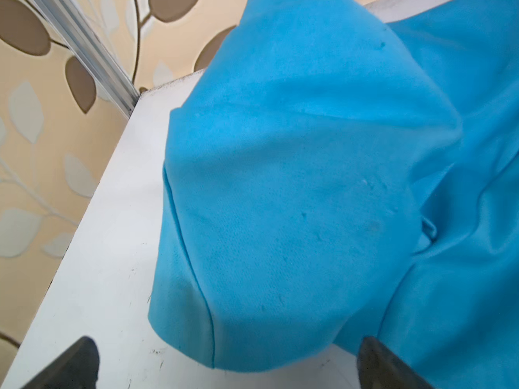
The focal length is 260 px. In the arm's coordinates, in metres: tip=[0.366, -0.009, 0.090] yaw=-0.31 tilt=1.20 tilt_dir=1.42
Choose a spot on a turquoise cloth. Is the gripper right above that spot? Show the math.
Turquoise cloth: at (376, 204)
Spot straight below the gripper: (259, 372)
Gap right in the picture ≈ 0.069 m
Gap up in the picture ≈ 0.055 m
Picture right, in the arm's axes = (cos(yaw), sin(yaw)) = (cos(-0.31), sin(-0.31)) = (0.952, -0.305)
Picture up, in the arm's axes = (-sin(yaw), cos(yaw)) = (0.305, 0.952)
Move = gap right × picture right + gap up × picture up = 0.069 × (0.952, -0.305) + 0.055 × (0.305, 0.952) = (0.082, 0.031) m
New position = tip + move = (0.366, -0.009) + (0.082, 0.031) = (0.448, 0.022) m
Distance to move = √(0.082² + 0.031²) = 0.088 m
Lined up (within 0.02 m)? 0.088 ≥ 0.02, so no
